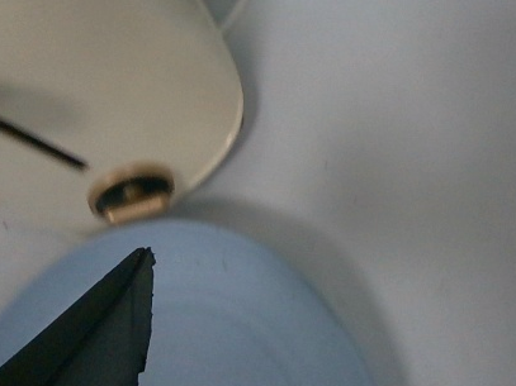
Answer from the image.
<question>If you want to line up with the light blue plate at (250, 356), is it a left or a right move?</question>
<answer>left</answer>
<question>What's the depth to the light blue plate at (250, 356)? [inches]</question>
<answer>8.8 inches</answer>
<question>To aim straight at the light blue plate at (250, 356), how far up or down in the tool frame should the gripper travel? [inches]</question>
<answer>down 5.0 inches</answer>
